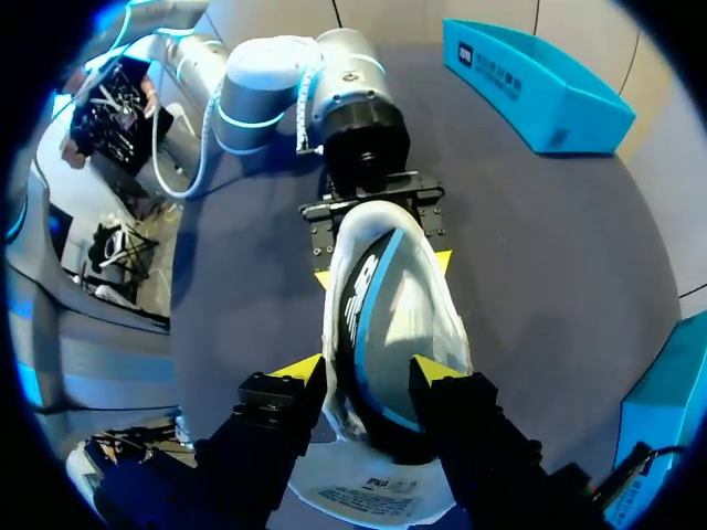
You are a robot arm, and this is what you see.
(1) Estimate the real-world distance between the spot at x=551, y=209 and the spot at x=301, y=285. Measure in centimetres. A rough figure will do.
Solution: 34
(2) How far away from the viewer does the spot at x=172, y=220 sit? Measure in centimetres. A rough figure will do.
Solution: 147
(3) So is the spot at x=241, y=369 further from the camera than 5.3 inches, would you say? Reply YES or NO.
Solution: YES.
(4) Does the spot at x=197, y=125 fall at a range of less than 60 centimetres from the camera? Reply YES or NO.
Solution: NO.
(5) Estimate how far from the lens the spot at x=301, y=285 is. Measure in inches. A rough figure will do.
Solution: 10
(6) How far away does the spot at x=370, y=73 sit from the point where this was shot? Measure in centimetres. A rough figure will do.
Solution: 19
